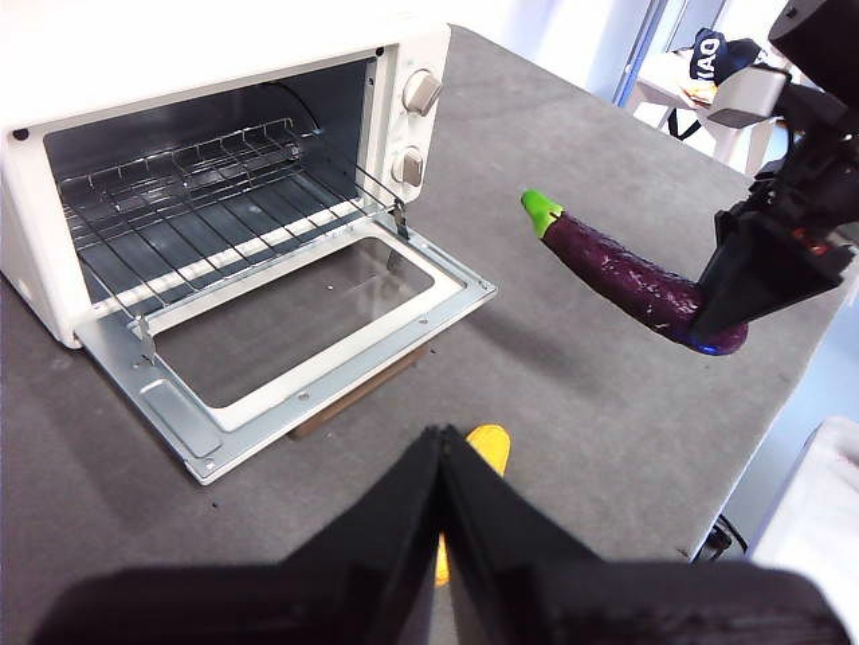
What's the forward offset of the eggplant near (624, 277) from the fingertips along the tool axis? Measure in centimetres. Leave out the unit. 27.6
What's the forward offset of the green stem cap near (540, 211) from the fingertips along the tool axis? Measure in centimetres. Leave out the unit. 33.1
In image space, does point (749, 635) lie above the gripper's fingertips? no
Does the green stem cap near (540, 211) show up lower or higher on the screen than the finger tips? higher
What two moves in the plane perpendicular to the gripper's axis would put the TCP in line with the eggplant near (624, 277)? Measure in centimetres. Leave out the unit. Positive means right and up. [11.9, -4.0]
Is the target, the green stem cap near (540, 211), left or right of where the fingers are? right
